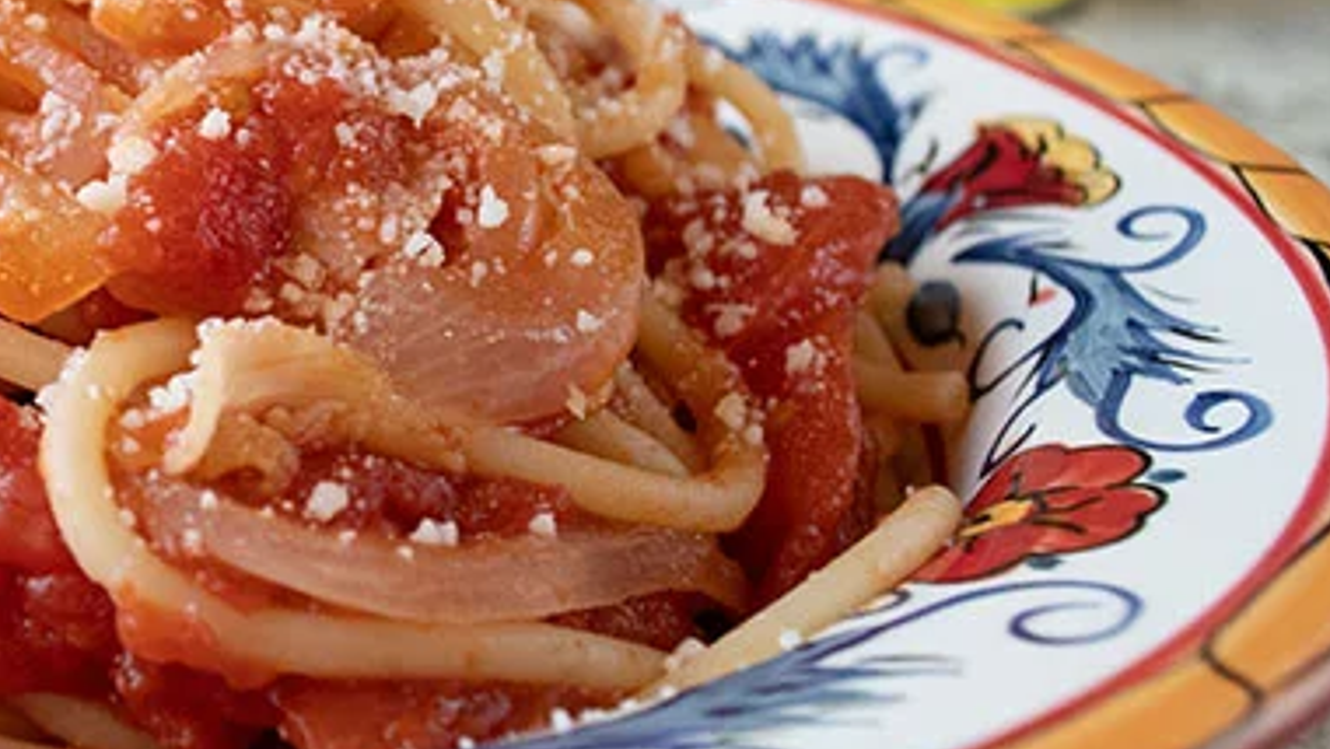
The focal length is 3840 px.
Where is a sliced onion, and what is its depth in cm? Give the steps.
Position in the image: (439, 565)
Opposite edges: (152, 530), (747, 586)
Size in the image = √((747 − 152)² + (586 − 530)²) = 598 px
Actual size ≈ 5.3 cm
Distance from the camera = focal length × actual size / size in the image = 3840 × 5.3 / 598 = 34.0 cm
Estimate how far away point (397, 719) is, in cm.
33.6
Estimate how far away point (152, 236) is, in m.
0.350
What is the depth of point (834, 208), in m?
0.390
